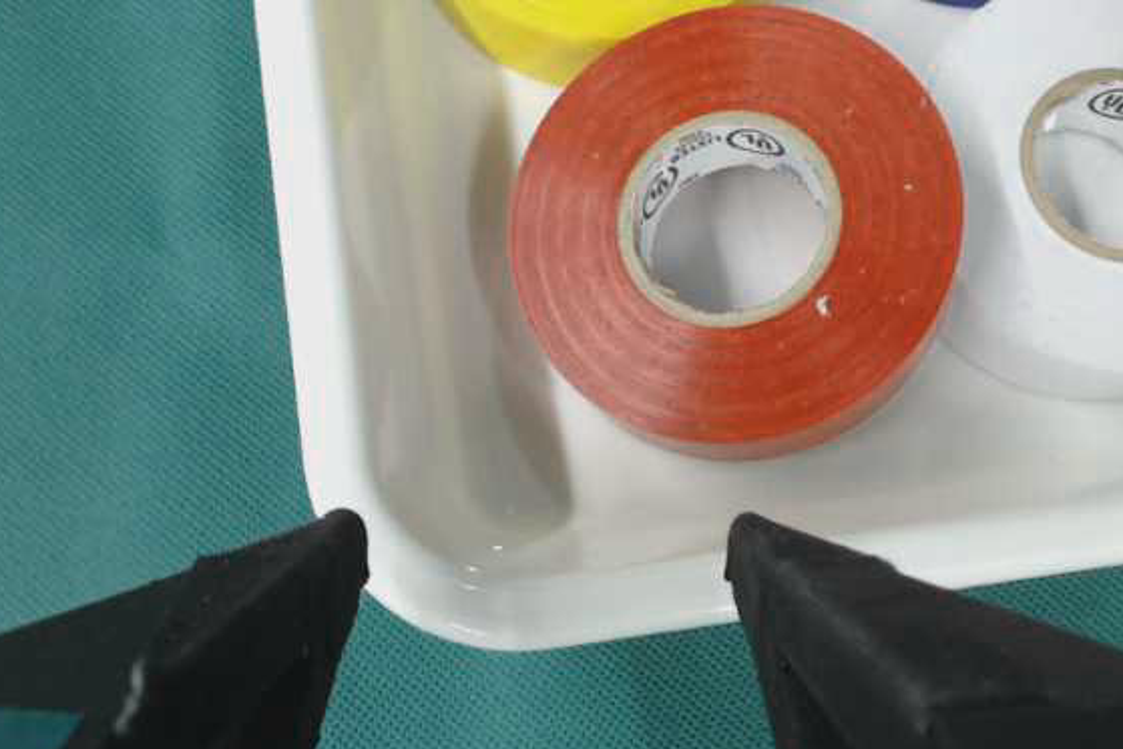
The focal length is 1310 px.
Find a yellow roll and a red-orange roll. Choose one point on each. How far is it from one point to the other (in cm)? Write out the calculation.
Yellow roll: at (545, 39), depth ~ 23.2 cm
Red-orange roll: at (776, 89), depth ~ 21.5 cm
Difference in the image plane ~ 4.1 cm
Depth difference = 23.2 - 21.5 = 1.7 cm
Total distance = sqrt(difference in the image plane**2 + depth difference**2) = sqrt(4.1**2 + 1.7**2) = 4.4 cm
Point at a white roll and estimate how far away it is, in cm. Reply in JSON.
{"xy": [1089, 296], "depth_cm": 22.4}
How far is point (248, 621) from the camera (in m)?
0.112
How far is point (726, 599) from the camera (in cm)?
18.8
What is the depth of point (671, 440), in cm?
21.3
